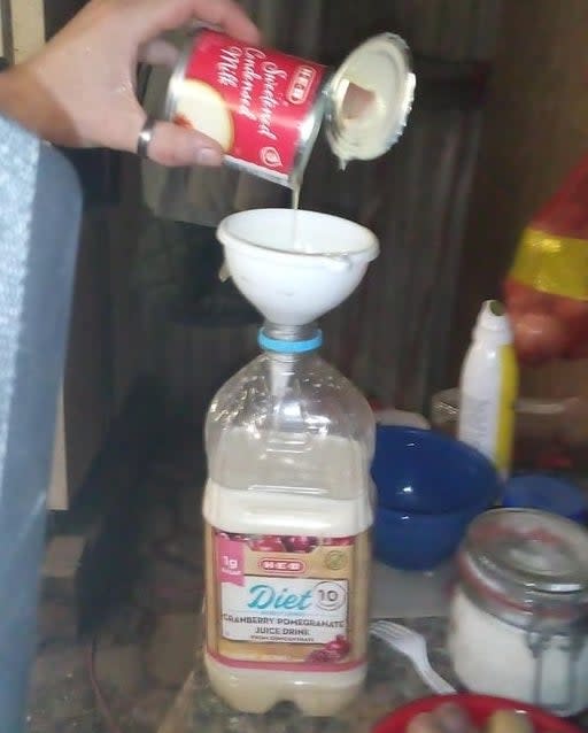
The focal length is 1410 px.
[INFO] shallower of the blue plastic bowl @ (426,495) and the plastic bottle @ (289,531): the plastic bottle
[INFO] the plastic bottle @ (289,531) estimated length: 0.232 m
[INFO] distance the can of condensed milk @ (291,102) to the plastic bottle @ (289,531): 0.267 m
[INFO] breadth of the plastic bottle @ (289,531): 0.102 m
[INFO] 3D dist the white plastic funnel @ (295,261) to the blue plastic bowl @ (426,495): 0.282 m
